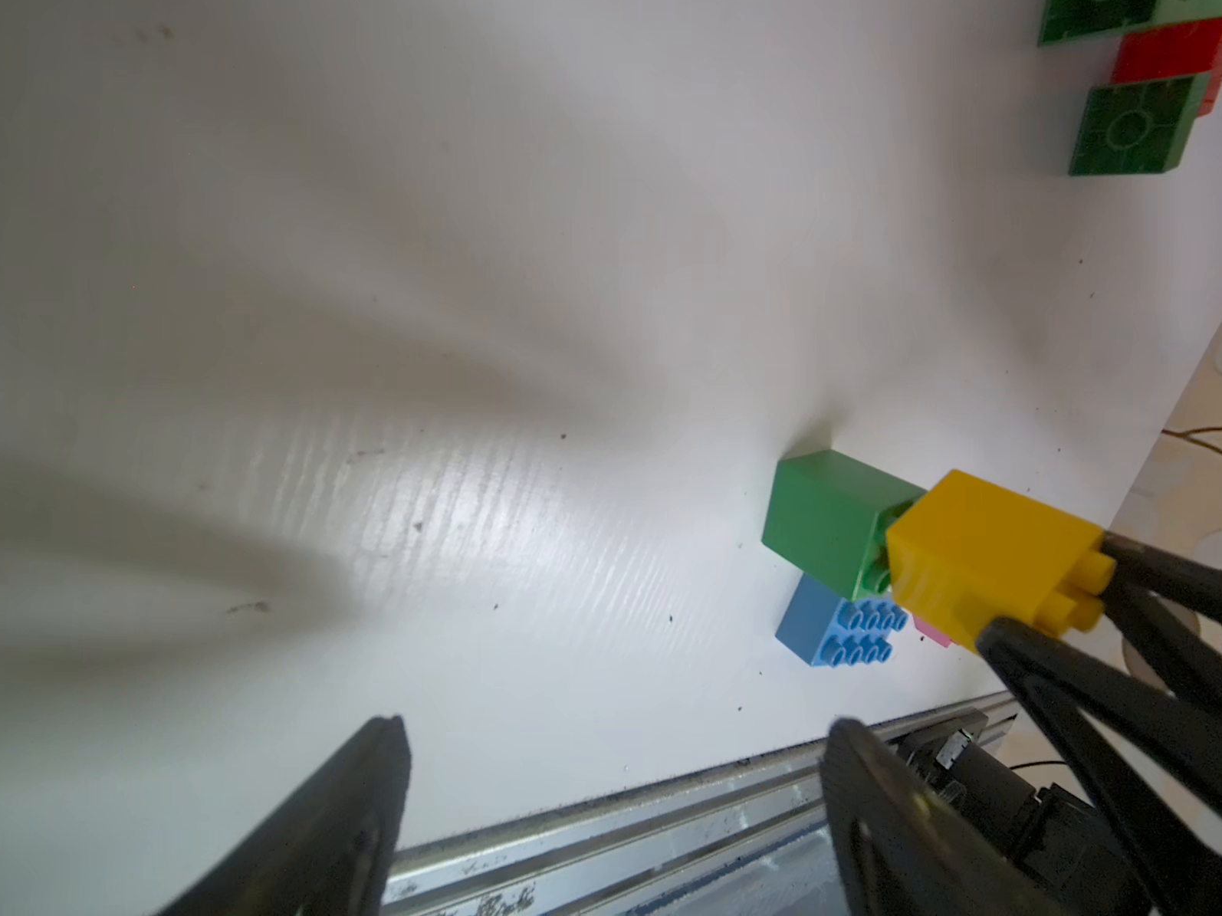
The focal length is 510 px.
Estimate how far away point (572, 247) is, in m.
0.110
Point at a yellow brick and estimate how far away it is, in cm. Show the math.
Position in the image: (988, 553)
Edges: (965, 644), (1025, 496)
Size in the image = √((1025 - 965)² + (644 - 496)²) = 160 px
Real size ≈ 4.4 cm
Depth = focal length × real size / size in the image = 510 × 4.4 / 160 = 14.0 cm
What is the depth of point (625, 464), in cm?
13.9
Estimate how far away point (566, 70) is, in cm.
9.7
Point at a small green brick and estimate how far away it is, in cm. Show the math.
Position in the image: (835, 508)
Edges: (813, 576), (858, 460)
Size in the image = √((858 - 813)² + (576 - 460)²) = 124 px
Real size ≈ 4.1 cm
Depth = focal length × real size / size in the image = 510 × 4.1 / 124 = 16.9 cm
